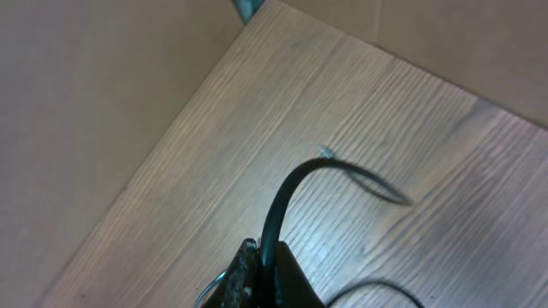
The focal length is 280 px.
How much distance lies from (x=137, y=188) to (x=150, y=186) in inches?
1.09

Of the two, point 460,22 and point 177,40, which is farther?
point 177,40

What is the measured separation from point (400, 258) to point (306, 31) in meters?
0.369

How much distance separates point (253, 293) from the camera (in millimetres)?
61

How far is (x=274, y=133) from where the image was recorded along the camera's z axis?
0.438 metres

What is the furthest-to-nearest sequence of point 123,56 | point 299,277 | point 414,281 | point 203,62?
1. point 203,62
2. point 123,56
3. point 414,281
4. point 299,277

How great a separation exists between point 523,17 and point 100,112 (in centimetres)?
48.4

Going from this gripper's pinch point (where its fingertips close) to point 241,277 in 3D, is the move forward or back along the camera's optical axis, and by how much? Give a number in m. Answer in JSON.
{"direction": "back", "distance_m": 0.028}

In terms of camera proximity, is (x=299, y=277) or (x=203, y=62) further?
(x=203, y=62)

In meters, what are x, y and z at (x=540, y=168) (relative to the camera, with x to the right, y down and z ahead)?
(0.320, 0.019, 0.327)

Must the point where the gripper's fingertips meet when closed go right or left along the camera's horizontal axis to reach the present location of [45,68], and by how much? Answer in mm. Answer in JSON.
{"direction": "left", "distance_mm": 252}

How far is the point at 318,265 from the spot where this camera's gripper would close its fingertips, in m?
0.315

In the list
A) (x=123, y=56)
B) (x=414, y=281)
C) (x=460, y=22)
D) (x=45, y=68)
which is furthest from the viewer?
(x=123, y=56)

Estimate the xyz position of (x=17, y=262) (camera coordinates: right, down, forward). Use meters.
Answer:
(-0.392, 0.169, 0.425)

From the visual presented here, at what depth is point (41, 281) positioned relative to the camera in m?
0.486

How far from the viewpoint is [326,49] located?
442 millimetres

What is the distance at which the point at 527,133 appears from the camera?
33.9 cm

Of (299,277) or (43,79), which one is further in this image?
(43,79)

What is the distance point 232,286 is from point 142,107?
431 millimetres

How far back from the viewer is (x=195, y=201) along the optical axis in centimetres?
45.4

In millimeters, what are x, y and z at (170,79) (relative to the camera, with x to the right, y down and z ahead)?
(-162, -119, 445)

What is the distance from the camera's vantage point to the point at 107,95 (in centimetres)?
38.0

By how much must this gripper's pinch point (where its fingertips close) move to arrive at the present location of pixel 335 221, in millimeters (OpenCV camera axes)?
(88, 60, 289)

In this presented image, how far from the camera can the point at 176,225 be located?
0.455 m

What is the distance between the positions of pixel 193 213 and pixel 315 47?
1.094 feet

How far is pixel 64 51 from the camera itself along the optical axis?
0.312 meters

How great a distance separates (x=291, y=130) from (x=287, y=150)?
0.032 m
